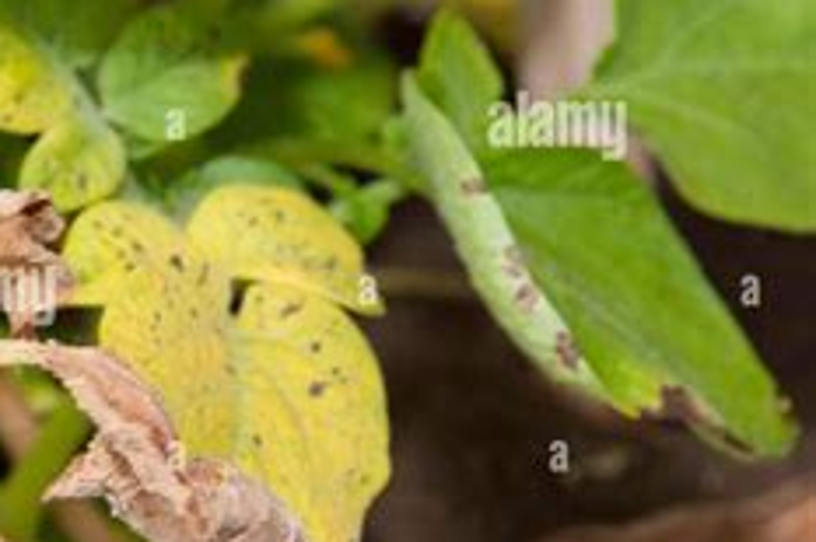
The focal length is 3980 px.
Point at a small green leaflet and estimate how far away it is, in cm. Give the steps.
Position in the image: (583, 260)
Endpoints: (408, 75), (765, 452)
Apparent size = √((765 − 408)² + (452 − 75)²) = 519 px
Physical size ≈ 6.8 cm
Depth = focal length × physical size / apparent size = 3980 × 6.8 / 519 = 52.1 cm
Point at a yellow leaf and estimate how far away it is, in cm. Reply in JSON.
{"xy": [250, 368], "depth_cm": 49.3}
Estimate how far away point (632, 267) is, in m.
0.529
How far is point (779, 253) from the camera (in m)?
0.650
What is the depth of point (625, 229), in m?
0.532
